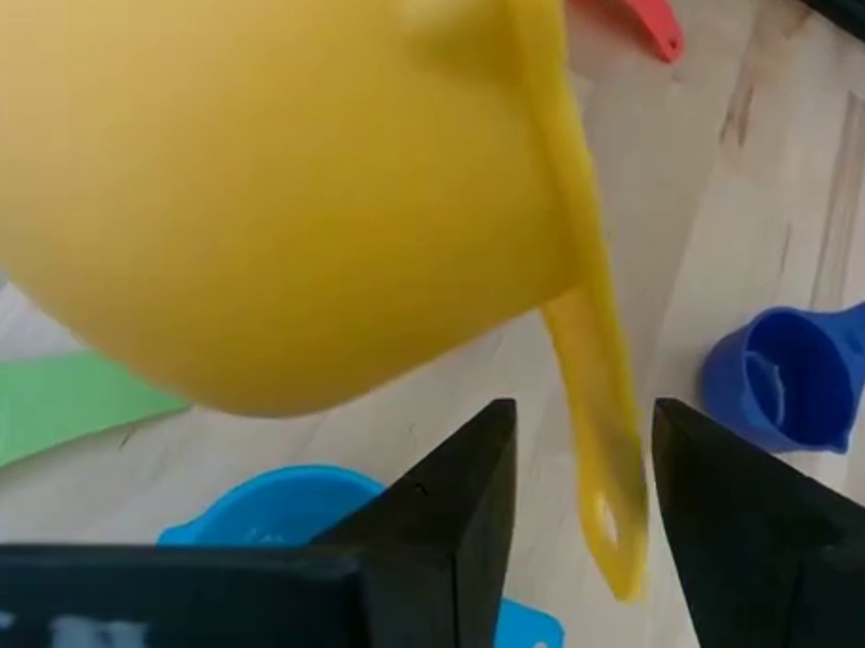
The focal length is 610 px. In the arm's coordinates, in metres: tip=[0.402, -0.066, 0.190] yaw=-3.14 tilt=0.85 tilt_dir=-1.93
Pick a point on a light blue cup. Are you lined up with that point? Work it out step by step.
Light blue cup: pixel (296, 500)
Going straight down, the gripper lands at: (389, 527)
Error right in the image ~ -0.042 m
Error up in the image ~ 0.004 m
Image right, in the arm's axes = (cos(yaw), sin(yaw)) = (cos(-3.14), sin(-3.14)) = (-1.000, -0.002)
Image up, in the arm's axes = (-sin(yaw), cos(yaw)) = (0.002, -1.000)
Move = error right * image right + error up * image up = -0.042 * (-1.000, -0.002) + 0.004 * (0.002, -1.000) = (0.042, -0.004) m
New position = tip + move = (0.402, -0.066) + (0.042, -0.004) = (0.444, -0.070) m
Distance to move = sqrt(0.042**2 + (-0.004)**2) = 0.042 m
Lined up (within 0.02 m)? 0.042 >= 0.02, so no
